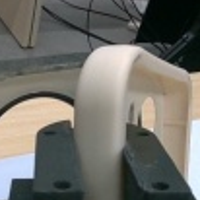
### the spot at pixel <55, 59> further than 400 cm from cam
no

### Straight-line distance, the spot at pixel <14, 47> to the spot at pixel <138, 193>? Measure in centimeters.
around 177.2 cm

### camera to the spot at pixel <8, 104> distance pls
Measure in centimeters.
around 14.0 cm

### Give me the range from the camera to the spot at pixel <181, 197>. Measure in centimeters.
around 7.8 cm

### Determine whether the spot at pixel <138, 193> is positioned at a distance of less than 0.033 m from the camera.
no

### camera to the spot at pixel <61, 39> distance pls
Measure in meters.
around 1.943 m

